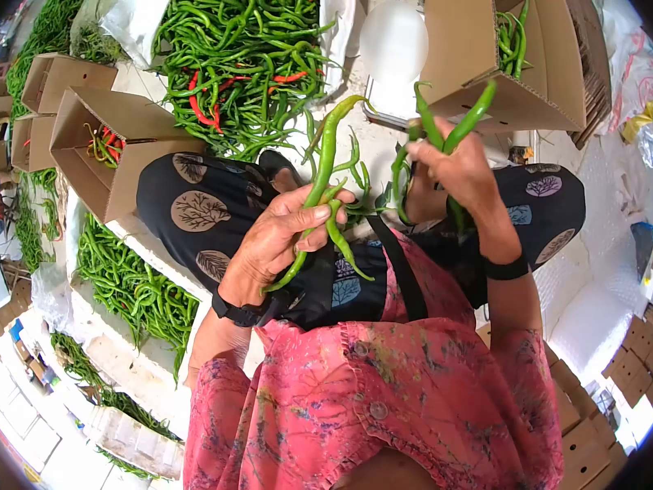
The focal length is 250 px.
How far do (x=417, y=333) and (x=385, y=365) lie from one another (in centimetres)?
5.3

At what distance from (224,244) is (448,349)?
28.2 cm

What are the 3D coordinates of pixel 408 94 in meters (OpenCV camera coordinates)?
(0.186, -0.336, 0.469)

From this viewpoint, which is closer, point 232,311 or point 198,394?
point 198,394

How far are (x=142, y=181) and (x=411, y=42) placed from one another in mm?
592

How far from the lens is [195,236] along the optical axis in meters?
0.265

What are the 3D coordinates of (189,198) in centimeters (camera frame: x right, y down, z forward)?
(-15.1, -5.0, 24.5)

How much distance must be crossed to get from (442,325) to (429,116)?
0.228 meters

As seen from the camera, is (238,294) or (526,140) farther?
(526,140)

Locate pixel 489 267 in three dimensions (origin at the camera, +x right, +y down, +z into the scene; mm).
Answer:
(254, 39, 331)

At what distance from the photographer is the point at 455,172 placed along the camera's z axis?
0.223 m

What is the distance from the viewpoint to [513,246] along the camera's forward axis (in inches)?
8.64

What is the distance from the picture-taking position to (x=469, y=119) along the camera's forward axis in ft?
0.607

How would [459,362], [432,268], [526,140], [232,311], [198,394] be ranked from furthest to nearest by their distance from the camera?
[526,140] → [432,268] → [232,311] → [198,394] → [459,362]

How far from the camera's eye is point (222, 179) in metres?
0.288

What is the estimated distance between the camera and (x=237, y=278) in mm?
290

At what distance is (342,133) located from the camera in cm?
60.0

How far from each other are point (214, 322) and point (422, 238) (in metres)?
0.338

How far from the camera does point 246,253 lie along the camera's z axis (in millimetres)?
276

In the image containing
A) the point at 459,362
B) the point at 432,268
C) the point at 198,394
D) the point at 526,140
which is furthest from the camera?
the point at 526,140

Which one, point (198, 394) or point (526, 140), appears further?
point (526, 140)

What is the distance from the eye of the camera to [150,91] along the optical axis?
57.6 cm

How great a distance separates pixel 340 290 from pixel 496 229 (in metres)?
0.213
